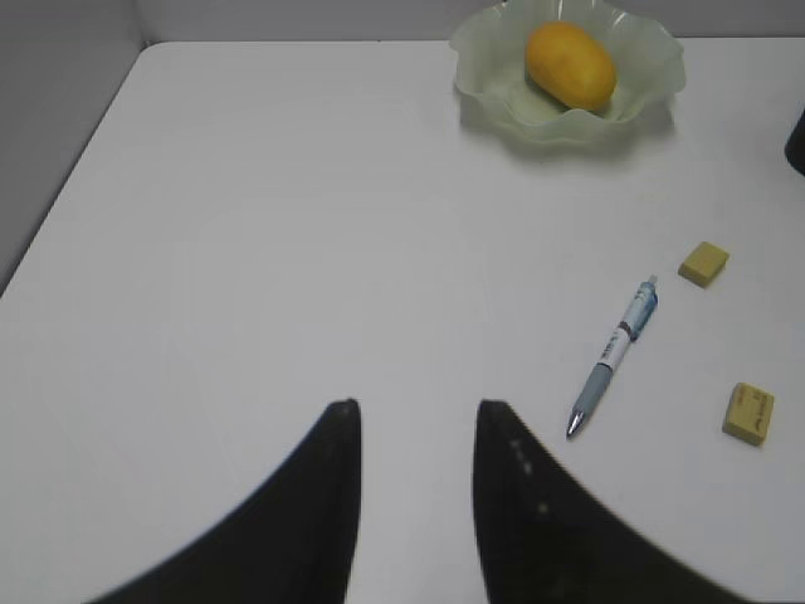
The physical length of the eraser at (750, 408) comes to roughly 34 mm.
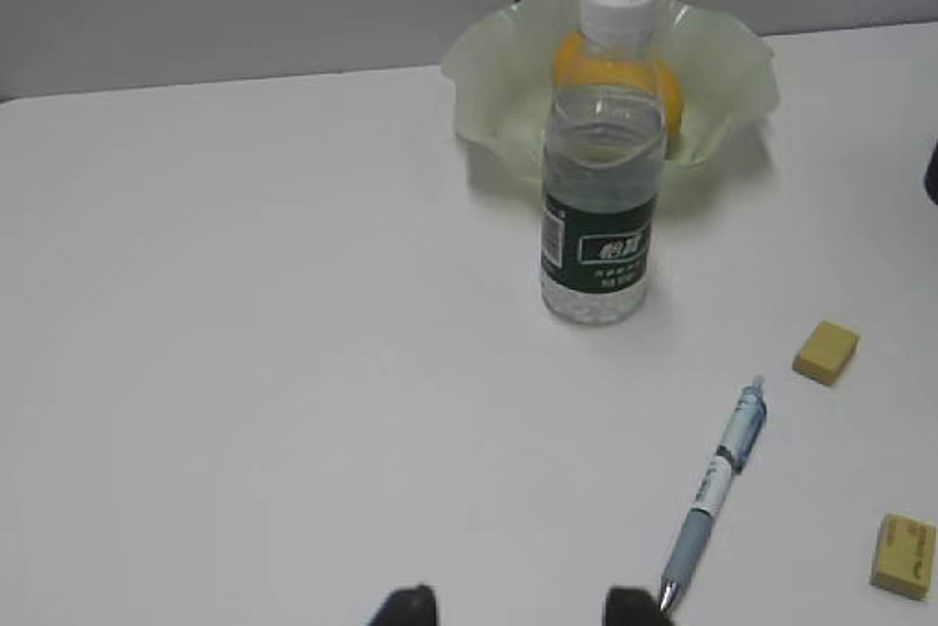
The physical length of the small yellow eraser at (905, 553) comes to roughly 33 mm.
